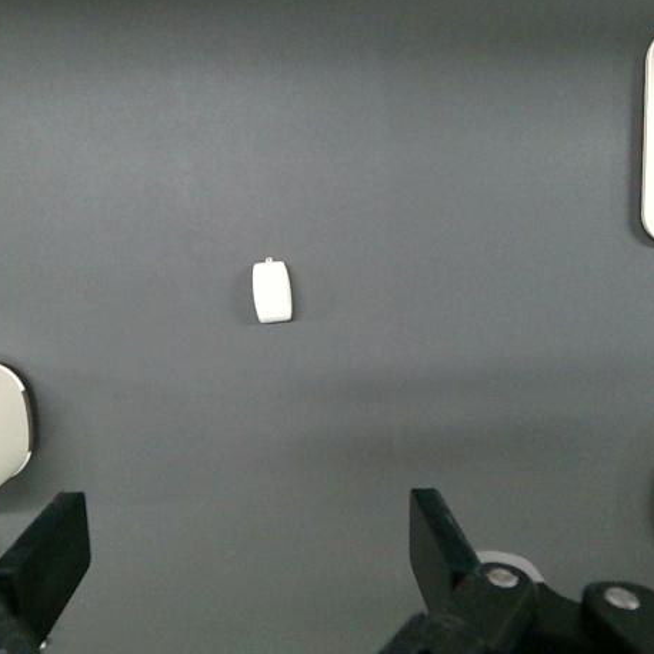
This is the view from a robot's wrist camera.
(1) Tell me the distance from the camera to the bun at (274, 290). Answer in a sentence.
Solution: The camera's distance to the bun at (274, 290) comes out to 56.5 cm.
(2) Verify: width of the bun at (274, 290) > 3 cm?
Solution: yes
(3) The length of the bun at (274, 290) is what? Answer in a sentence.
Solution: Tip to tip, the bun at (274, 290) measures about 6.8 cm.
